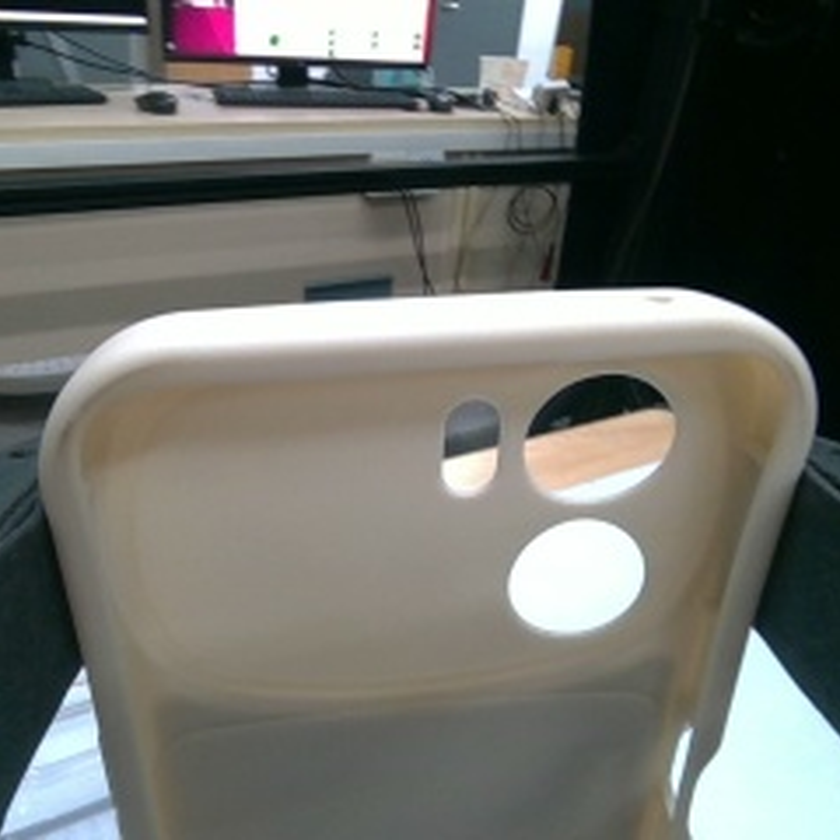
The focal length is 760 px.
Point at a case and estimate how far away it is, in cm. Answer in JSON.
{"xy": [348, 691], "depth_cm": 9.1}
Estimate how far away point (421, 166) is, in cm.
122.2
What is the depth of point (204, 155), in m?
1.378
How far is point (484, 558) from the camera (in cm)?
8.6
